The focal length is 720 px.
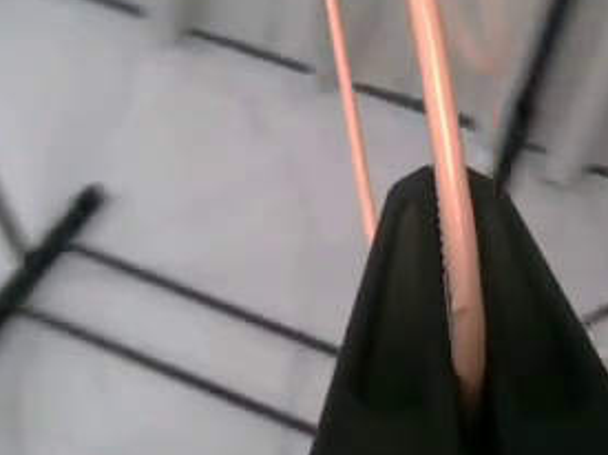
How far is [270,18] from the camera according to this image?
161.3cm

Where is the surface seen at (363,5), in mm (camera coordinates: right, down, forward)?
(126, -462, 1476)

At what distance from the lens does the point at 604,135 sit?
1.393 meters

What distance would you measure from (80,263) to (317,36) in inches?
26.07

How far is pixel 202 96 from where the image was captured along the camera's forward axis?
1.612 metres

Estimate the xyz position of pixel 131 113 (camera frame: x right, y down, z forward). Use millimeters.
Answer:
(-365, -246, 1581)

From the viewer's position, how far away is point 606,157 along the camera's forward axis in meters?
1.471

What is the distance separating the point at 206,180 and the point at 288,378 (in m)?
0.462

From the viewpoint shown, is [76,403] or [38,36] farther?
[38,36]

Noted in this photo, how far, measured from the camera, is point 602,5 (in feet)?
4.008

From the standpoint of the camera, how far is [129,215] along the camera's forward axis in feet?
4.688

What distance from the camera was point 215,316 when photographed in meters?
1.305

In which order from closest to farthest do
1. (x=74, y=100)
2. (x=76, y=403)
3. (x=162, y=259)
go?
(x=76, y=403) → (x=162, y=259) → (x=74, y=100)

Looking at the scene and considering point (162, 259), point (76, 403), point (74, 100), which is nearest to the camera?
point (76, 403)

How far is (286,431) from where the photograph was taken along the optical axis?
3.893 ft

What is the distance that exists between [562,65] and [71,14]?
3.728 ft

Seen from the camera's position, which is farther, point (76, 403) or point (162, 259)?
point (162, 259)

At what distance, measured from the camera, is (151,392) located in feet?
4.010

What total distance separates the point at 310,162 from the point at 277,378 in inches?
19.13

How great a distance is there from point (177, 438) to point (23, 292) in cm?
37.9

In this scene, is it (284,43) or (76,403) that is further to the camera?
(284,43)

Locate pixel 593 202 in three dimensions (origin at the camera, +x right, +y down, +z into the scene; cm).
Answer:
(61.9, -5.4, 147.7)

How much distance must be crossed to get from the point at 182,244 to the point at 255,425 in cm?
38.5
